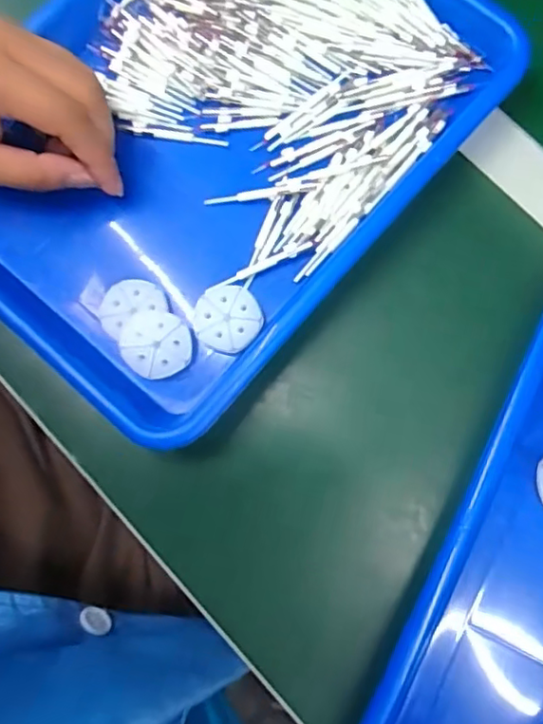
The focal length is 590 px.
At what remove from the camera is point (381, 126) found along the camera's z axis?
354 millimetres

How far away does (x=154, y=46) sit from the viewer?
14.76 inches

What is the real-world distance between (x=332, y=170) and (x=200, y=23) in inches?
4.82

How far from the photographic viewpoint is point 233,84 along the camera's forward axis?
364mm

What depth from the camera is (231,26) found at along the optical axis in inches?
14.31

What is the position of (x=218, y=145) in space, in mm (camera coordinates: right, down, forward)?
(-29, -133, 370)

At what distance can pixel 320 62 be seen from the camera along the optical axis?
364mm

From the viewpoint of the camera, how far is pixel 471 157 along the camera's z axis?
0.354 m

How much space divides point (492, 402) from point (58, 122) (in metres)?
0.289

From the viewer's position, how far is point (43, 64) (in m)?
0.328

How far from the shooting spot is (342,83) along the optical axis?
14.25 inches

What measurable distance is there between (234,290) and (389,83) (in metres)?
0.160

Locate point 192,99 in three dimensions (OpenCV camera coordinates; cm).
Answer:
(-4.5, -16.3, 37.4)

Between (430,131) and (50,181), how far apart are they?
0.721ft

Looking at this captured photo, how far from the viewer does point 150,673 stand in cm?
36.3

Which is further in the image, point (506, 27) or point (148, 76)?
point (148, 76)

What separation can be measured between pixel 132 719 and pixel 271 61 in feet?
1.249

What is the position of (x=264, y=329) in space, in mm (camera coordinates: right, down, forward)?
(-1, -19, 342)
